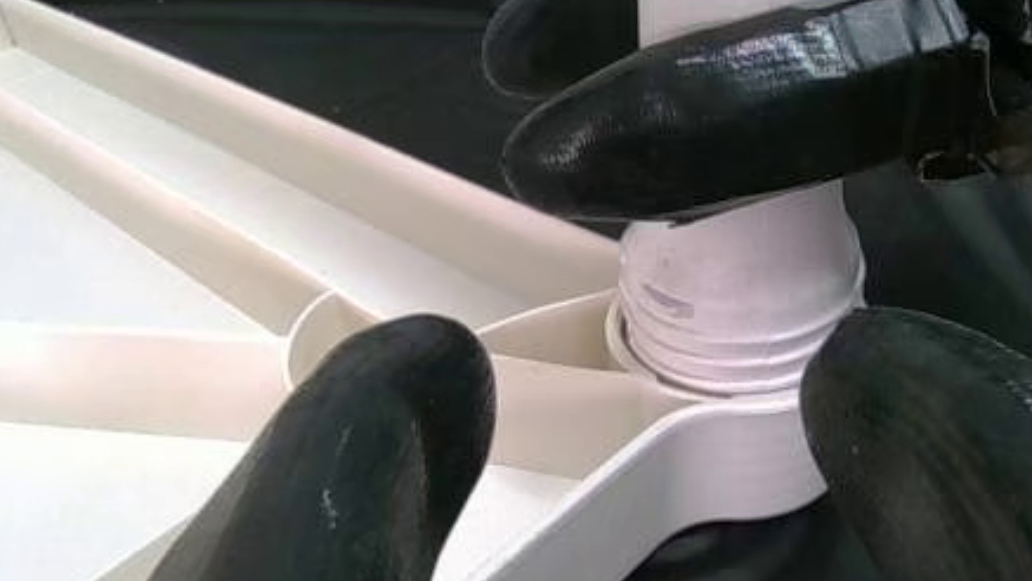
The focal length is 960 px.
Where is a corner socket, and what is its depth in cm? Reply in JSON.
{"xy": [740, 331], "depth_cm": 17.1}
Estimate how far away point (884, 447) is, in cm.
8.1
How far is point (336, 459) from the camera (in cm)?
6.9
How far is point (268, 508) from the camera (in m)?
0.065
